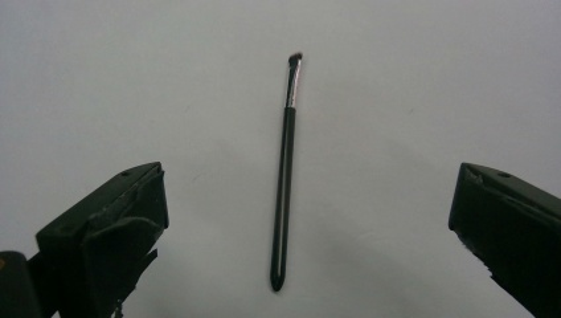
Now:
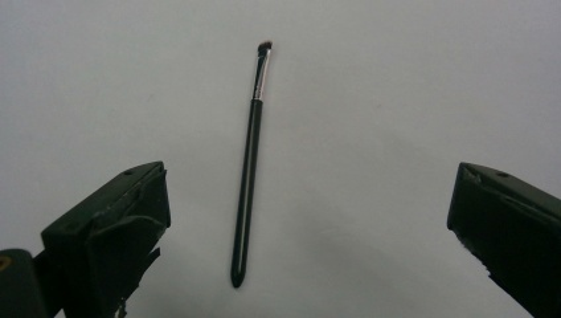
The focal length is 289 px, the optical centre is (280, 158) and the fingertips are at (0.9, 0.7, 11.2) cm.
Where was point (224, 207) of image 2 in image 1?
[261, 211]
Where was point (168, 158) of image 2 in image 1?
[205, 164]
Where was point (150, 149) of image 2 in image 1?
[187, 156]
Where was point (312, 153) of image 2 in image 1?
[347, 157]
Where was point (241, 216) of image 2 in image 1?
[278, 220]
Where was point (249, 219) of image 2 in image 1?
[287, 223]
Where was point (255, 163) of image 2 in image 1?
[290, 168]
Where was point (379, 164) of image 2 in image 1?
[416, 167]
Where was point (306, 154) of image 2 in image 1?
[341, 159]
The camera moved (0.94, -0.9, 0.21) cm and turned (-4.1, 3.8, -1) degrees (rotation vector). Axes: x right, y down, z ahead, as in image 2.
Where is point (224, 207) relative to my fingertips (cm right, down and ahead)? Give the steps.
Match in image 1: (261, 211)
Lens distortion: small
Without the rotation = (261, 211) rotated by (4.1, -3.8, 1) degrees = (241, 190)
Disparity in x = 241 - 224 = 17 px
Pixels from centre = 241 - 280 = -39 px
Depth = (focal length × move right - pixels from centre × move ahead) / disparity = (289 × 0.94 - (-39) × 0.21) / 17 = (271.66 - (-8.19)) / 17 = 279.85 / 17 = 16.5 cm
Right of the camera = (x - centre x) × depth / focal length = (224 - 280) × 16.5 / 289 = -3.2 cm
Down from the camera = (y - centre y) × depth / focal length = (207 - 158) × 16.5 / 289 = 2.8 cm
Offset = (right, down, depth) - fingertips = (-3.2, 2.8, 16.5) - (0.9, 0.7, 11.2) = (-4.1, 2.1, 5.3) cm
Between the fingers? no
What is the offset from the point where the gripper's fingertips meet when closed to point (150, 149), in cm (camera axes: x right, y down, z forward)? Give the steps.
Match in image 1: (187, 156)
Lens distortion: small, but the shift is too small to rely on once the turn is undone
Depth by eye ≈ 17.1 cm
Right of the camera = (x - centre x) × depth / focal length = (150 - 280) × 17.1 / 289 = -7.7 cm
Down from the camera = (y - centre y) × depth / focal length = (149 - 158) × 17.1 / 289 = -0.5 cm
Offset = (right, down, depth) - fingertips = (-7.7, -0.5, 17.1) - (0.9, 0.7, 11.2) = (-8.6, -1.2, 5.9) cm
Between the fingers? no
